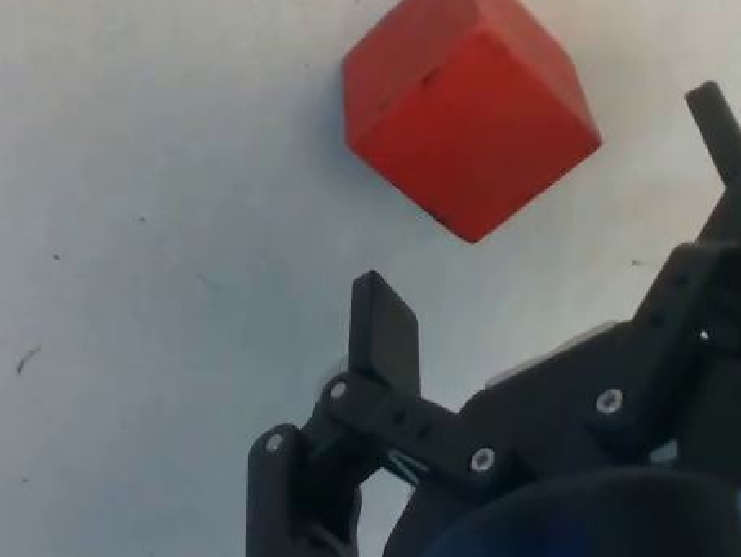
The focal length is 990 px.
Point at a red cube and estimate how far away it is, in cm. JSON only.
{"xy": [469, 93], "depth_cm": 25.0}
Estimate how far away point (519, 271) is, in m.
0.36
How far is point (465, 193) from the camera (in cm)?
27.1
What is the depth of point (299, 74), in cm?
29.9
